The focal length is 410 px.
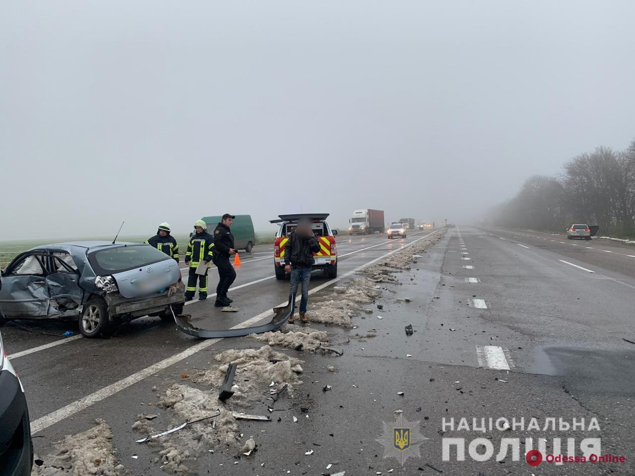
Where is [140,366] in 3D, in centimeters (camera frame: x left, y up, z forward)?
(220, -160, 514)

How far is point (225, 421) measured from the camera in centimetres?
367

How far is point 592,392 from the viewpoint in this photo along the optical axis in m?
4.16

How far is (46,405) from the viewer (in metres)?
4.10

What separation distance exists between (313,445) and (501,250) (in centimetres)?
2445

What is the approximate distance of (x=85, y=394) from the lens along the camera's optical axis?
433 cm

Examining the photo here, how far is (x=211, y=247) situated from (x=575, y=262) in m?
15.8

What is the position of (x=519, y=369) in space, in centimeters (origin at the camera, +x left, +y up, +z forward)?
(-238, -155, 488)

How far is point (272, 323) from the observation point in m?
6.75

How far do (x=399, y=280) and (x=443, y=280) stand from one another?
4.34 feet

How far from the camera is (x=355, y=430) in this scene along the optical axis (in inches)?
138

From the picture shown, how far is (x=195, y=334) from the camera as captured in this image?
6.27 metres

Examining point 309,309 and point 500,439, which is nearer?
point 500,439

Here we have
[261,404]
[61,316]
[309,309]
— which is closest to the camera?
[261,404]

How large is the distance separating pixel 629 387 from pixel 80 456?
5.11m

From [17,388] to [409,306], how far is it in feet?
24.1

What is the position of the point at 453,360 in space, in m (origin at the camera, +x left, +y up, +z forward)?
(-1.72, -1.56, 5.24)

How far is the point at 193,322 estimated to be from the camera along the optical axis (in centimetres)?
747

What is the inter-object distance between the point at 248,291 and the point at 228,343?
5.03m

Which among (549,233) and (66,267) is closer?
(66,267)

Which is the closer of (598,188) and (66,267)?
(66,267)

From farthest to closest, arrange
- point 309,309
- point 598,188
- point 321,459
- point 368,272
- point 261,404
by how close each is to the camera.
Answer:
1. point 598,188
2. point 368,272
3. point 309,309
4. point 261,404
5. point 321,459

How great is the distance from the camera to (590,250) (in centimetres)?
2472
